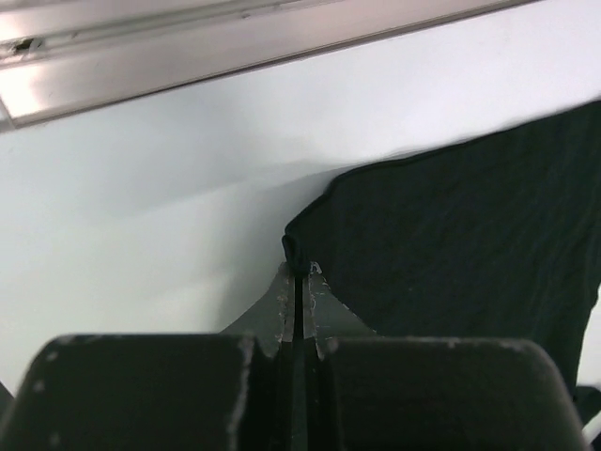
Measured from the camera, the point at (x=567, y=77) is 280 mm away.
The direct distance between the point at (x=319, y=262) and the point at (x=474, y=53) works out to 163 mm.
The estimated depth of the point at (x=474, y=53) from the camera is 228 mm.
The Euclidean distance from the point at (x=169, y=238) to the point at (x=567, y=77) measures 312 mm.
For the point at (x=544, y=82) versus the point at (x=54, y=58), closer to the camera is the point at (x=54, y=58).
The estimated depth of the point at (x=58, y=214) from the camera is 151 mm.
Between the point at (x=319, y=262) and the point at (x=169, y=238), the more distant from the lens is the point at (x=319, y=262).
As the crow flies, the point at (x=54, y=58) to the point at (x=544, y=82) is 305 mm.
